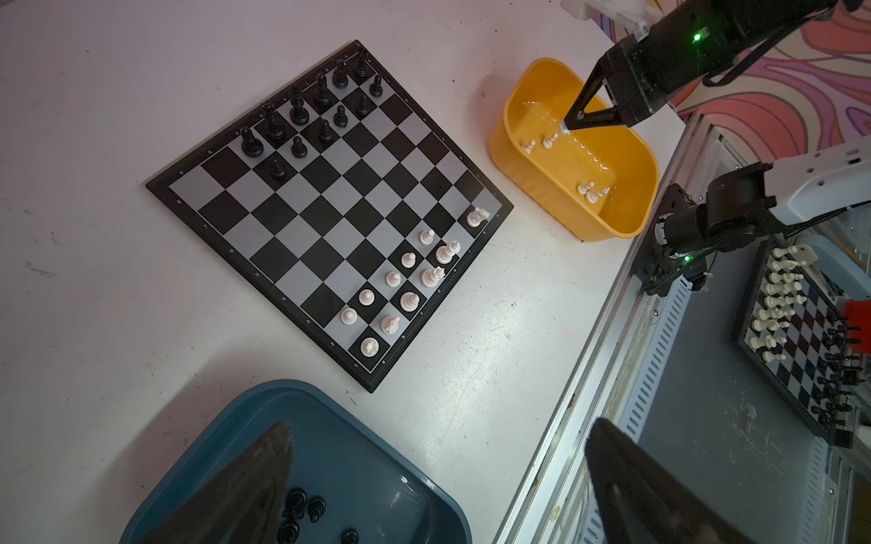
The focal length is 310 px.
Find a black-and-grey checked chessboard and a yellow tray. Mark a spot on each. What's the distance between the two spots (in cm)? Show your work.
Black-and-grey checked chessboard: pixel (315, 233), depth: about 32.4 cm
Yellow tray: pixel (603, 155), depth: about 48.8 cm
Offset across the image: about 41.7 cm
Depth offset = 48.8 - 32.4 = 16.4 cm
Total distance = sqrt(offset across the image^2 + depth offset^2) = sqrt(41.7^2 + 16.4^2) = 44.8 cm
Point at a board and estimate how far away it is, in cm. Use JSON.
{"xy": [794, 375], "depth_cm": 51.5}
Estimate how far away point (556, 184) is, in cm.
38.0
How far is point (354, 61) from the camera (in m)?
0.378
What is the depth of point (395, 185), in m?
0.363
